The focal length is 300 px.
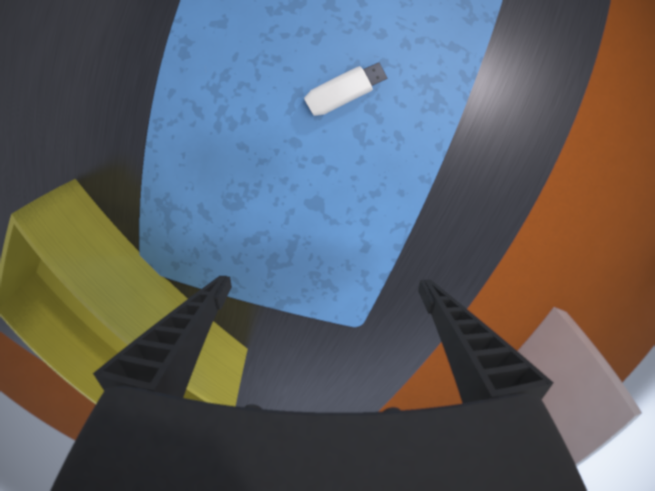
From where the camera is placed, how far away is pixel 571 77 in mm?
157

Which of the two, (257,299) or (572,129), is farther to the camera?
(572,129)

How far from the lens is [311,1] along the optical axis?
140 mm

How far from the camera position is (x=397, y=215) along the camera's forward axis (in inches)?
8.28

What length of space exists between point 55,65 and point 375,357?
1.338 ft

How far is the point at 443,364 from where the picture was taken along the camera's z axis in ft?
4.67

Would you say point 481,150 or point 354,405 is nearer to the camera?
point 481,150

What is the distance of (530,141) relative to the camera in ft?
0.61

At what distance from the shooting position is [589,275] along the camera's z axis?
3.957 ft

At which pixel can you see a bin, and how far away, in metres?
[102,288], 0.168 metres

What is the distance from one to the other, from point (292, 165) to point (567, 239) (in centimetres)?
147.2

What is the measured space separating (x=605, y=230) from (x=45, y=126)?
1941 mm

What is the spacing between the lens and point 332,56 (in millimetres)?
158

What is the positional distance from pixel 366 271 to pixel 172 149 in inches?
6.78

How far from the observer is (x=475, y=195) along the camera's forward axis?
207 mm

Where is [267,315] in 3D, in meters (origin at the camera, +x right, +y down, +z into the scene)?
(-0.053, 0.062, 0.254)

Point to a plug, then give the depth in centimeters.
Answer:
(344, 88), 16.0 centimeters

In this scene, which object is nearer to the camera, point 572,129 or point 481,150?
point 481,150

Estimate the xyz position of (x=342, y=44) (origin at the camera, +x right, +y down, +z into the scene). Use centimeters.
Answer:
(0.9, -12.5, 15.4)
